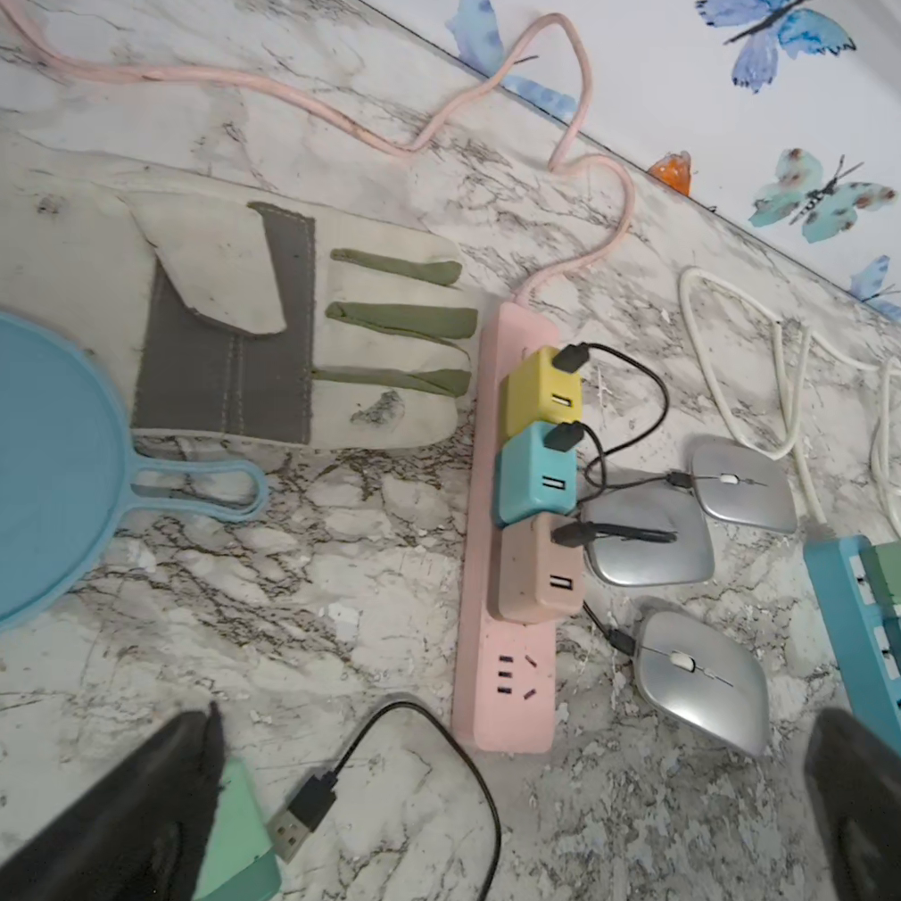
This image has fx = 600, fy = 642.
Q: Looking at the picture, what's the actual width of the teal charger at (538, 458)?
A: Approx. 0.040 m.
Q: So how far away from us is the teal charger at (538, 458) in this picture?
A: Approx. 0.282 m.
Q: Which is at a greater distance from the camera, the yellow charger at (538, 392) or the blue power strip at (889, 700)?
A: The blue power strip.
